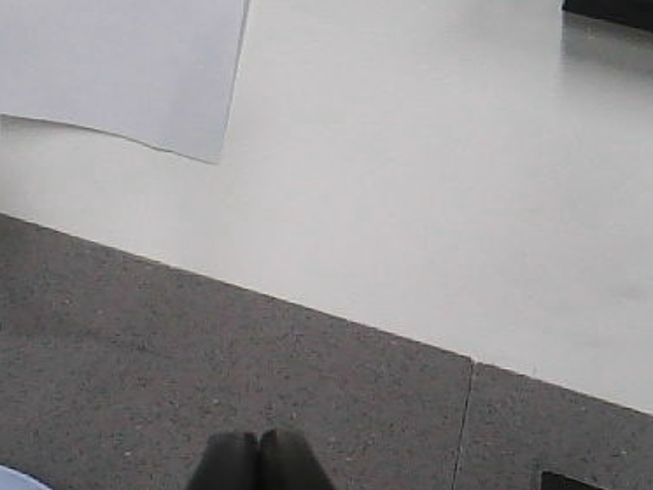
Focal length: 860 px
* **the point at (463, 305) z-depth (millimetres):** 716
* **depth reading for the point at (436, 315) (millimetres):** 728
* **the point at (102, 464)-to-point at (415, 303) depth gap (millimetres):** 152
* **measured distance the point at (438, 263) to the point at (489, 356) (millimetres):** 98
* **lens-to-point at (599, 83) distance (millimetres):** 597
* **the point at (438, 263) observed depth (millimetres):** 701
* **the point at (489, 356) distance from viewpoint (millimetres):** 736
